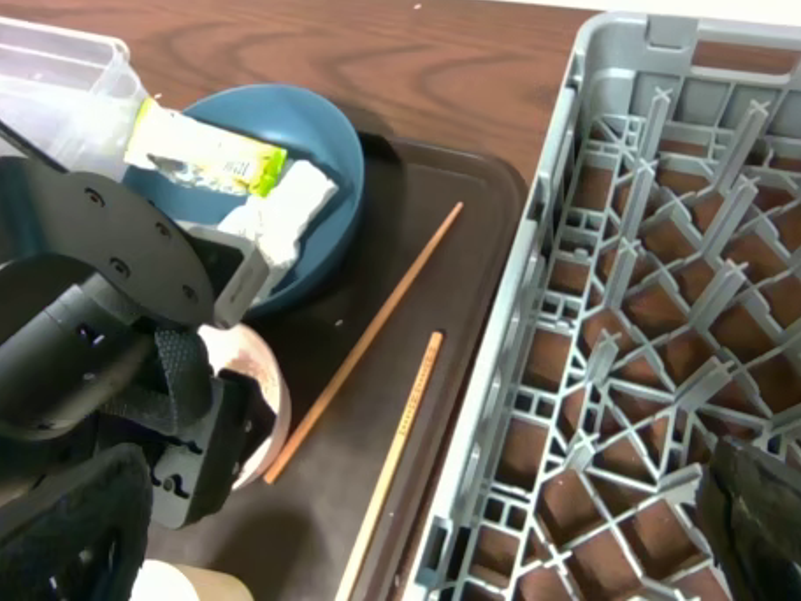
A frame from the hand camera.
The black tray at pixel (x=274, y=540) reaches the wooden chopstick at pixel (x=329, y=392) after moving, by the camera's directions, 3.0 centimeters to the right, 8.7 centimeters up and 3.2 centimeters forward.
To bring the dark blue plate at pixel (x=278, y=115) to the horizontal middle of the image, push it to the right.
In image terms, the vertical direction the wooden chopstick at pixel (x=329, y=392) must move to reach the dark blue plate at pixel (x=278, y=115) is up.
